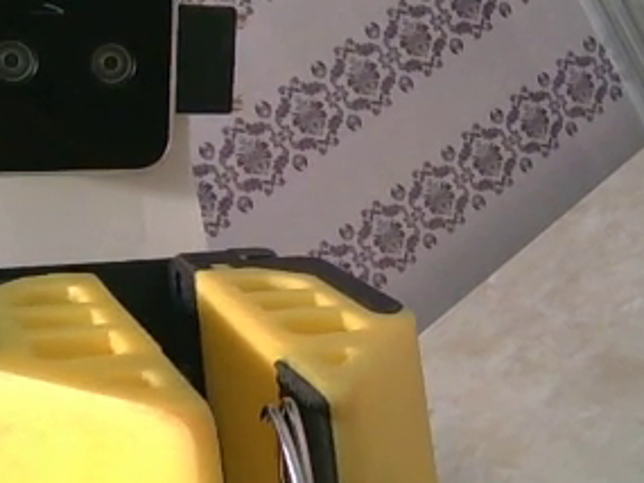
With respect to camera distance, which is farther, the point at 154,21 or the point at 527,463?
the point at 527,463

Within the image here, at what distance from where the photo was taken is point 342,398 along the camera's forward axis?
0.100m

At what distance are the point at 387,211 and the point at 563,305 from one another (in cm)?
19.3

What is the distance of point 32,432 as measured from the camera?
9.8 cm

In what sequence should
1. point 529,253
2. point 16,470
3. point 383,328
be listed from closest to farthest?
point 16,470
point 383,328
point 529,253

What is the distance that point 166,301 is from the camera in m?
0.168

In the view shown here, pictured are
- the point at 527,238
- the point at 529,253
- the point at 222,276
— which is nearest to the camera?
the point at 222,276

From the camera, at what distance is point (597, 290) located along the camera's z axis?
0.670 metres

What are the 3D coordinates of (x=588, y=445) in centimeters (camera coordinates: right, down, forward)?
(16.0, 12.3, 53.8)

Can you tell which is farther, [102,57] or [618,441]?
[618,441]

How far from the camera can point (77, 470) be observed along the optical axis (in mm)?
96

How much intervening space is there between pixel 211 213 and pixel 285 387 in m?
0.652

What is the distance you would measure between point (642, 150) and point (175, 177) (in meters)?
0.720

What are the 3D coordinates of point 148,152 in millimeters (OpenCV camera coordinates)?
(-36, -18, 181)

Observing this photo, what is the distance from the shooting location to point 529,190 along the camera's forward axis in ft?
2.782

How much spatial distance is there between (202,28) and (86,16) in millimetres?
23

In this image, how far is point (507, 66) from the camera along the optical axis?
2.695 ft

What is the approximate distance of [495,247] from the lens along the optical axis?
2.772 ft

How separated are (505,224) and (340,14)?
0.253 m

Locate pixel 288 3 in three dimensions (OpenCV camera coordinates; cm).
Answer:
(-2.9, -20.2, 74.7)

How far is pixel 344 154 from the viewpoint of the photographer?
2.574 ft

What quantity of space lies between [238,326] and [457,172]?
2.327 ft
